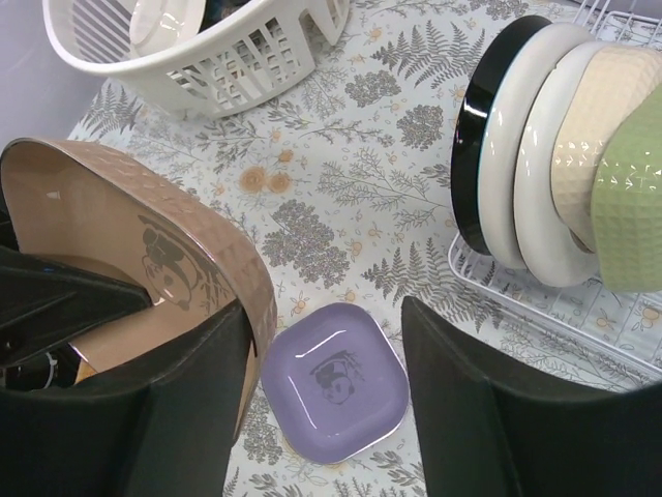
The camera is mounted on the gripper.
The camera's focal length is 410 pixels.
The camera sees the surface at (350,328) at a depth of 46 cm.
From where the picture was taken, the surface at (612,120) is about 27 cm away.
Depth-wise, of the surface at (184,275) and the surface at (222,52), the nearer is the surface at (184,275).
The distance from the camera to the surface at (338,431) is 43 cm.
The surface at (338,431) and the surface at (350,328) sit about 11 cm from each other.
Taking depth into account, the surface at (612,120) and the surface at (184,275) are 29 cm apart.
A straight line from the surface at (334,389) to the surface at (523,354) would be 20 cm long.
